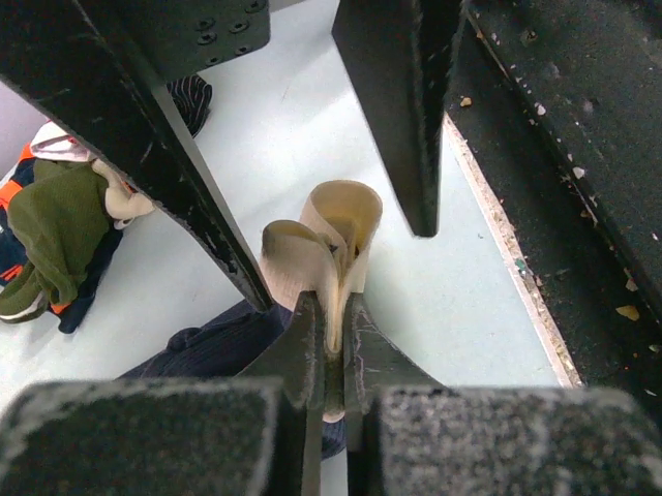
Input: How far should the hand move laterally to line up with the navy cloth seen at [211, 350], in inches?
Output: left by 2.5 in
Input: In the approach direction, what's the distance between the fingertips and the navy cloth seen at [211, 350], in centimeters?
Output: about 2.2 cm
